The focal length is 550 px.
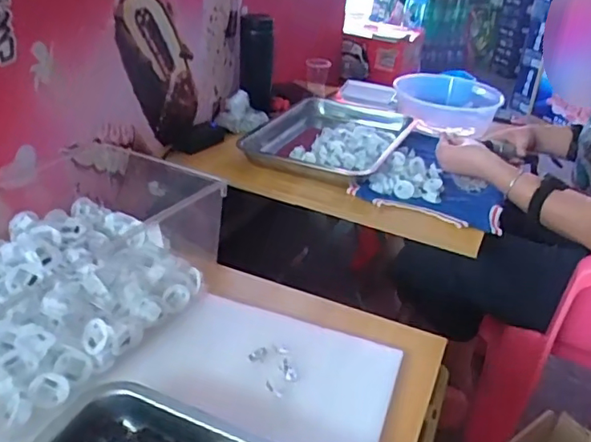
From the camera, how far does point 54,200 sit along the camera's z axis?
2.749 feet

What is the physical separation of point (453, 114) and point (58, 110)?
2.590 feet

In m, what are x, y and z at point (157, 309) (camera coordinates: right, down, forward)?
(-0.155, 0.100, 0.622)

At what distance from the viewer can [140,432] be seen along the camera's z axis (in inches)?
20.03

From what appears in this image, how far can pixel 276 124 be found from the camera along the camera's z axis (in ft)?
3.609

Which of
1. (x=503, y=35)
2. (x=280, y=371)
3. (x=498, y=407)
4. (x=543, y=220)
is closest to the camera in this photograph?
(x=280, y=371)

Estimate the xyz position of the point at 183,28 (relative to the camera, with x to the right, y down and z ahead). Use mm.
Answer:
(-208, -358, 1013)

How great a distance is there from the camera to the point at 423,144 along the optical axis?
111.2 centimetres

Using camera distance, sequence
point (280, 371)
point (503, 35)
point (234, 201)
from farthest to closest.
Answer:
point (503, 35) > point (234, 201) > point (280, 371)

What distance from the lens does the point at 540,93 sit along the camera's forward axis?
233.3cm

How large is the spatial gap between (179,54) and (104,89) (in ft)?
0.636

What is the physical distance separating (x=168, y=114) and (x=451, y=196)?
1.765ft

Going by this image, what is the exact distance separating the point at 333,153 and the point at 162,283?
490 millimetres

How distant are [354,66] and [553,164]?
0.742 meters

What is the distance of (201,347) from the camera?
0.621m

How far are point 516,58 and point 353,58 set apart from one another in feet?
4.603

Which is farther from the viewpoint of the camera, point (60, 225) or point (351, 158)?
point (351, 158)

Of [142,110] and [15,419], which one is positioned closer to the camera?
[15,419]

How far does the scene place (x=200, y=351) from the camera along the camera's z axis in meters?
0.614

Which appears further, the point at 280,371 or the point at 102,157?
the point at 102,157

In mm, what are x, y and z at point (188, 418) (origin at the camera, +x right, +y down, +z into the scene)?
(-95, 174, 489)

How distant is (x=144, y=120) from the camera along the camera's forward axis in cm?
96.7

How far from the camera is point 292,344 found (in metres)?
0.617
